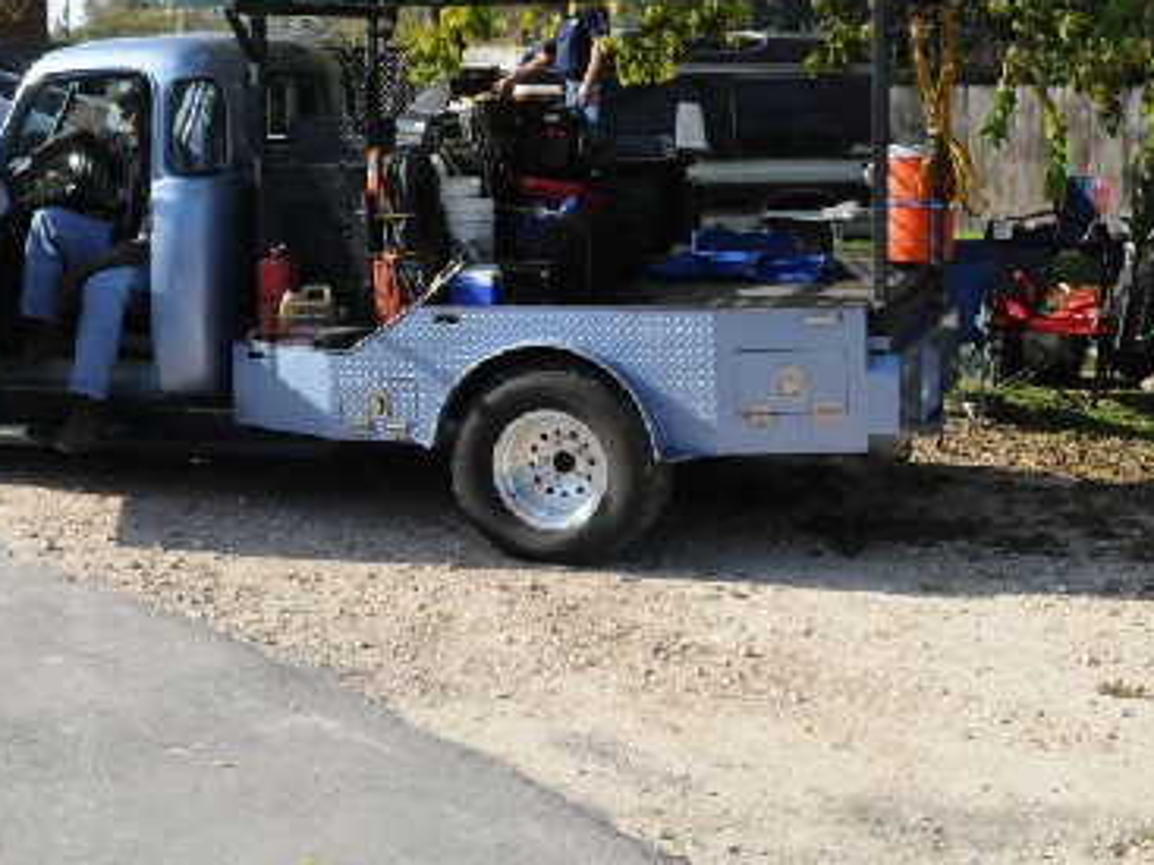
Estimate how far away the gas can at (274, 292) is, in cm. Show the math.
Endpoints: (275, 245), (274, 339)
True span ≈ 38.4 cm
Span in pixels = √((275 − 274)² + (339 − 245)²) = 94 px
Focal length ≈ 2170 px
Distance from the camera = focal length × true span ÷ span in pixels = 2170 × 38.4 ÷ 94 = 886.5 cm
